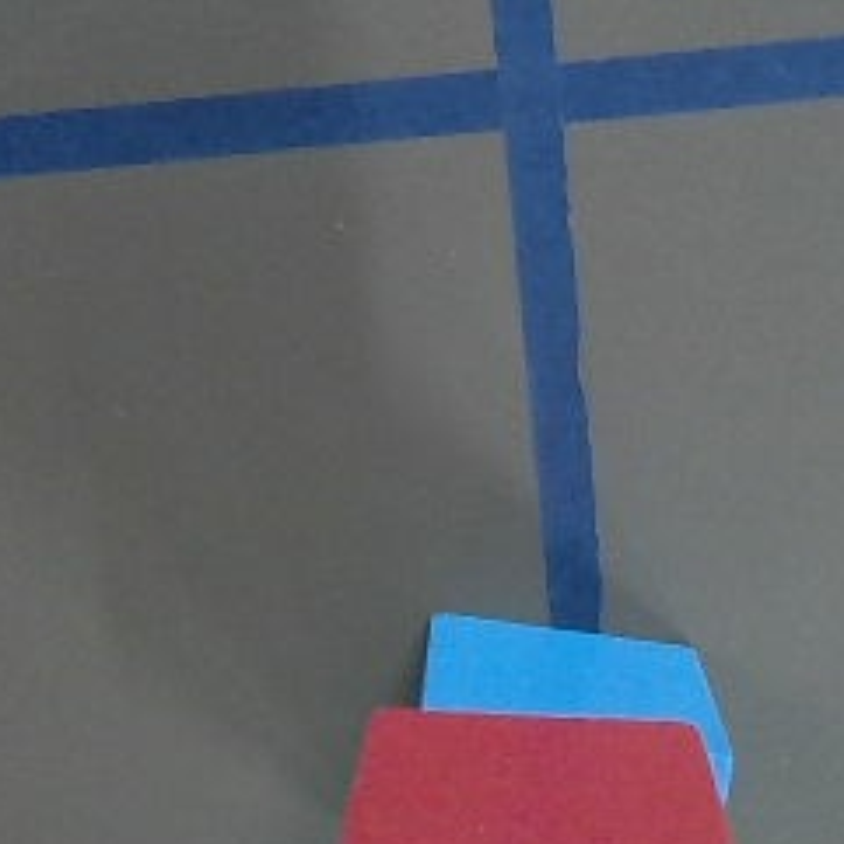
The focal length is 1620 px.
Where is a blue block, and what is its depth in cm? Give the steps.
Pixel: (488, 663)
Opposite edges: (434, 641), (722, 727)
Apparent span = √((722 − 434)² + (727 − 641)²) = 301 px
Physical span ≈ 5.1 cm
Distance = focal length × physical span ÷ apparent span = 1620 × 5.1 ÷ 301 = 27.4 cm
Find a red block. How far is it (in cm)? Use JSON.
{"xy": [495, 828], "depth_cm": 20.7}
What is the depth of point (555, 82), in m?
0.271
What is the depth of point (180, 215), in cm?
27.4
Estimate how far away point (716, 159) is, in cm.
27.5
